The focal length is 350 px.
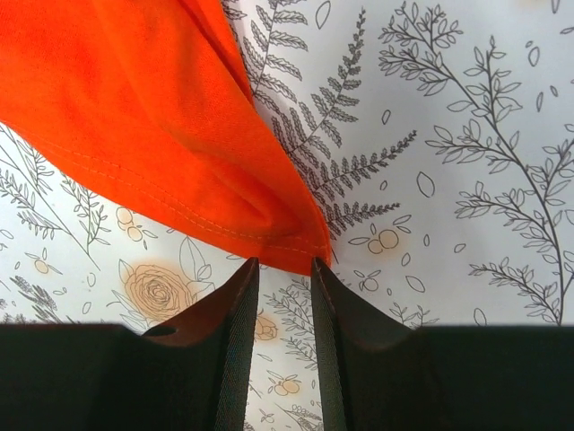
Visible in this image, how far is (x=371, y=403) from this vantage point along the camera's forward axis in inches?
2.10

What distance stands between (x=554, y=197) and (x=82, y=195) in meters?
0.202

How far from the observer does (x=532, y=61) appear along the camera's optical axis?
0.107 metres

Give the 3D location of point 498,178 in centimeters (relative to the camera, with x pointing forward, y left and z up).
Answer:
(12.4, -7.5, 1.5)

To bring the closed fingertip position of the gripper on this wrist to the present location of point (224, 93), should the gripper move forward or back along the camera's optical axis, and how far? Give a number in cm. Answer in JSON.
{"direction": "back", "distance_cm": 2.3}

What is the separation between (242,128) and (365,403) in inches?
3.97

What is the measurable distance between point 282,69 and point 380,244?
0.079m

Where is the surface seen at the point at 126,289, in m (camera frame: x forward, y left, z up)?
(0.195, 0.089, -0.039)

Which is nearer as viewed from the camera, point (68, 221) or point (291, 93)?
point (291, 93)

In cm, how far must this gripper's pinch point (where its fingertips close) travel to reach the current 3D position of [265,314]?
4.3

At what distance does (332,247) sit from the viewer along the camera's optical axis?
0.153 metres

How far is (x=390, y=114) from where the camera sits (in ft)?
0.406

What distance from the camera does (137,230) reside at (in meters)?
0.174

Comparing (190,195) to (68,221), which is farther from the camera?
(68,221)

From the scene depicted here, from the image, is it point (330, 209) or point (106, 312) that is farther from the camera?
point (106, 312)

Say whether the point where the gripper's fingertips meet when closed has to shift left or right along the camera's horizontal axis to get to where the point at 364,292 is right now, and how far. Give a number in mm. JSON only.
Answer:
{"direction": "right", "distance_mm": 36}

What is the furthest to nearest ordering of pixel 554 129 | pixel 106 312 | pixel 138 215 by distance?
pixel 106 312, pixel 138 215, pixel 554 129

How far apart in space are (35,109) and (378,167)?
0.146 metres

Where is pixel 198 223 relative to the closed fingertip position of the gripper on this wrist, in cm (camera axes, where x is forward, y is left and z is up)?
(1.0, 3.9, 1.7)

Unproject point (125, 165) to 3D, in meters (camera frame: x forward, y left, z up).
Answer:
(0.155, 0.072, 0.024)

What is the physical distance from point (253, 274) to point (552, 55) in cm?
11.6

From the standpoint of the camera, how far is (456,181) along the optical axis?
128 millimetres

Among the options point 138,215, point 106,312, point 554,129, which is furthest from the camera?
point 106,312

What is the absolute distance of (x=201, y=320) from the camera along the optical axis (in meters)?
0.082

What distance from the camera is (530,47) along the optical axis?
0.347 feet

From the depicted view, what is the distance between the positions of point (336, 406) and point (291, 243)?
0.088 m

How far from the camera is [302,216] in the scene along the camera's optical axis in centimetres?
14.4
